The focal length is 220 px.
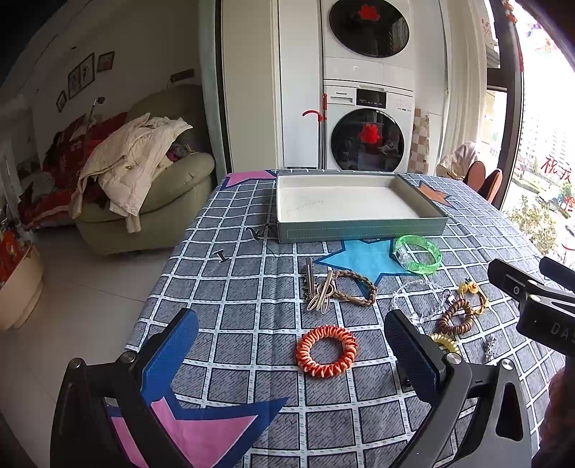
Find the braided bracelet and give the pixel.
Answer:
(341, 288)

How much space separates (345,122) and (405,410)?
1.416 meters

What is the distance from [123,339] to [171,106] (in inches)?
55.54

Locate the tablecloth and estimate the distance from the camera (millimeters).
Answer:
(230, 288), 259 millimeters

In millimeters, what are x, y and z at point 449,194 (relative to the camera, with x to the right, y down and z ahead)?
(431, -140, 475)

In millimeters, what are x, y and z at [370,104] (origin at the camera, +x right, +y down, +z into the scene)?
(495, -870, 1098)

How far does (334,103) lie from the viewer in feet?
3.701

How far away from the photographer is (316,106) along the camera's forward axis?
1.180 m

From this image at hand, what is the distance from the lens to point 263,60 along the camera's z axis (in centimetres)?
79.5

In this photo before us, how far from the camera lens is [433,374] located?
5.7 cm

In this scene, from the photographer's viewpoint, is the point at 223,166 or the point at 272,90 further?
the point at 223,166

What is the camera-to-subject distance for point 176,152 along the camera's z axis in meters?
1.006

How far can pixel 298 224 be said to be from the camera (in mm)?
302

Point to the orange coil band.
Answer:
[326, 351]

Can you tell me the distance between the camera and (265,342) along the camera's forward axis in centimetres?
19.9

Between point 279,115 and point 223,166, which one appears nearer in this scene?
point 279,115

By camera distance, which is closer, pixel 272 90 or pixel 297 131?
pixel 272 90

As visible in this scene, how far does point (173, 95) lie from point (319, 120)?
1052 millimetres

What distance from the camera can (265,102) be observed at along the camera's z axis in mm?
935

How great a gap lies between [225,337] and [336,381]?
4.55 inches
